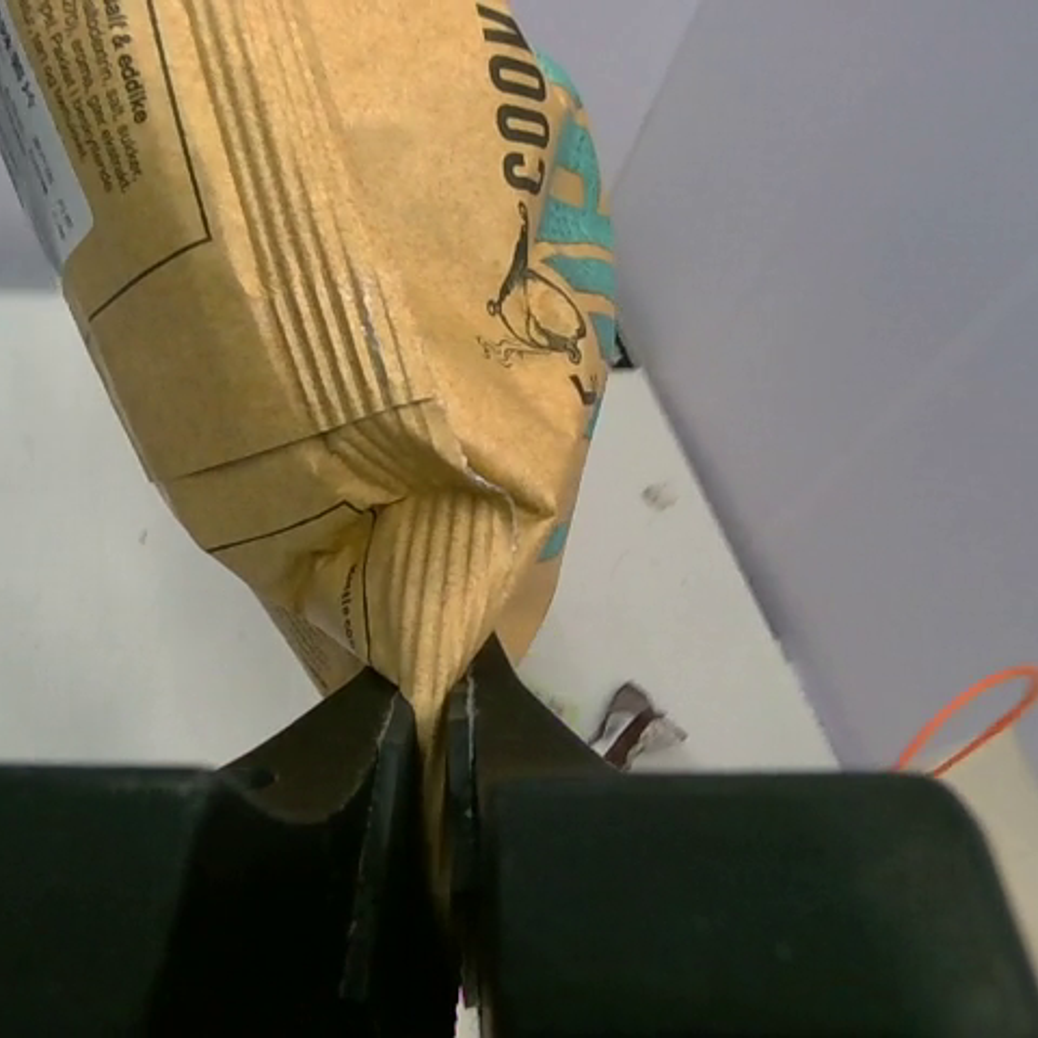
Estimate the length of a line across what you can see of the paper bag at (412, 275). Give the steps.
Real span ~ 8.6 cm
Endpoints: (117, 408), (600, 191)
Apparent span = sqrt((600 - 117)**2 + (408 - 191)**2) = 530 px
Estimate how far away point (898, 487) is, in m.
0.605
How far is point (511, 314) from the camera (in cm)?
12.7
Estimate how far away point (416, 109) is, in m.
0.121
